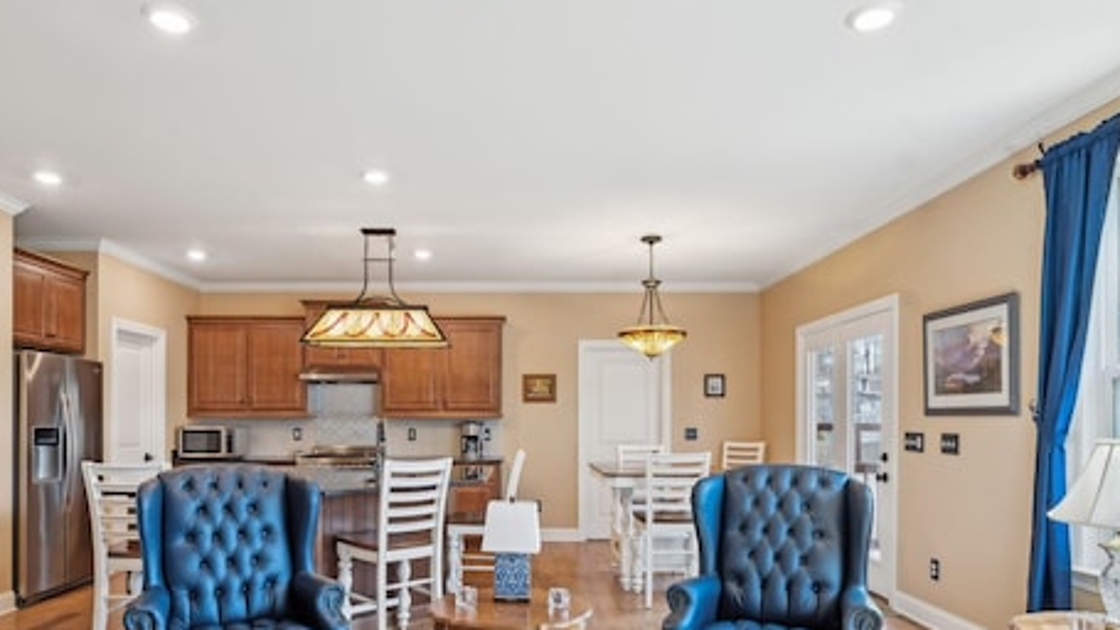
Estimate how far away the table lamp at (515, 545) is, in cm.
283.8
